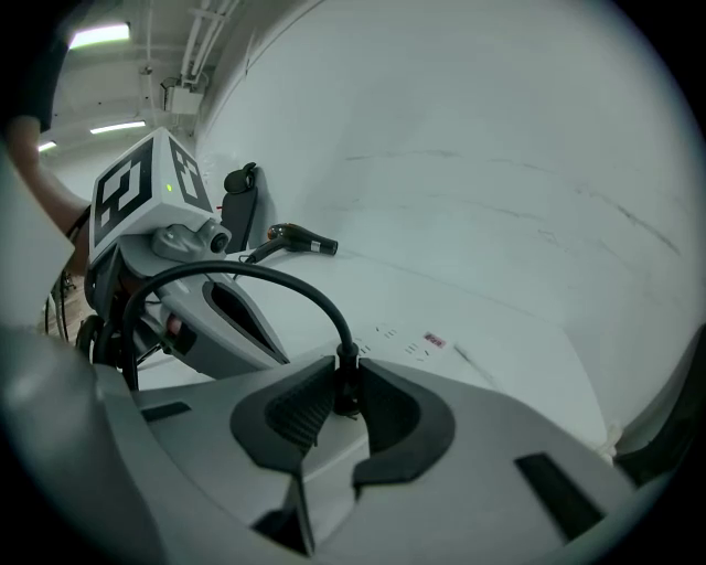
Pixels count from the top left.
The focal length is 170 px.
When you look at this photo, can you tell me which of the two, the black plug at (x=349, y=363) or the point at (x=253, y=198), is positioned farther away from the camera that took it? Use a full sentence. Given the black plug at (x=349, y=363) and the point at (x=253, y=198), the farther one from the lens is the point at (x=253, y=198).
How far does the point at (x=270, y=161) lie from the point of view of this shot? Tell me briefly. The depth at the point at (x=270, y=161) is 73.3 cm.
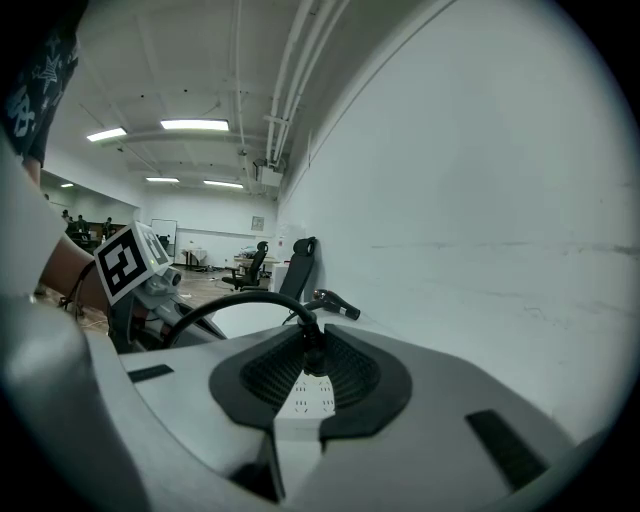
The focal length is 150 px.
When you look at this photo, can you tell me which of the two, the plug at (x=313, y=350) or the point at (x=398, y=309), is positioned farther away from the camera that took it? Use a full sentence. Given the plug at (x=313, y=350) and the point at (x=398, y=309), the farther one from the lens is the point at (x=398, y=309).
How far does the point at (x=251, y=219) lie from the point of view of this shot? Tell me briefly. The depth at the point at (x=251, y=219) is 492.9 cm.
